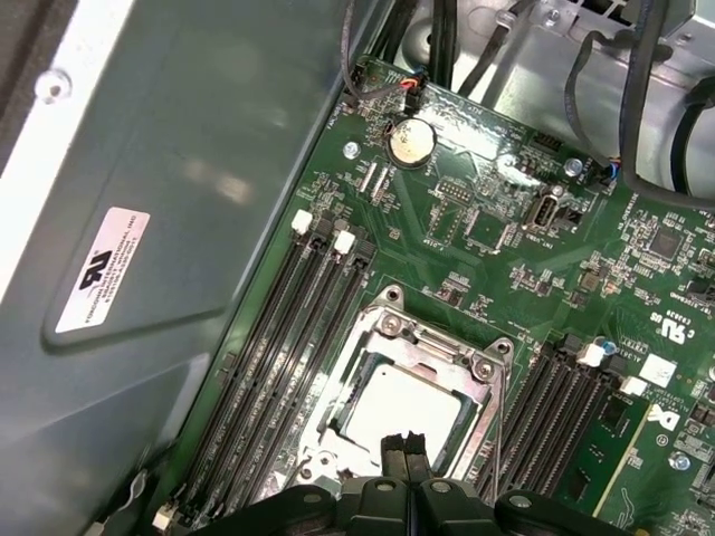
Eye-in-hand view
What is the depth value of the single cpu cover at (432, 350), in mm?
200 millimeters

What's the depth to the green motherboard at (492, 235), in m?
0.203 meters

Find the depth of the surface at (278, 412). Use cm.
21.0 centimeters

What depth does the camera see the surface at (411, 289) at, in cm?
20.5 centimeters

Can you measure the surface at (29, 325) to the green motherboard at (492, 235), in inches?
6.9 inches

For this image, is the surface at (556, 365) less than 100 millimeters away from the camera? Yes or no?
No

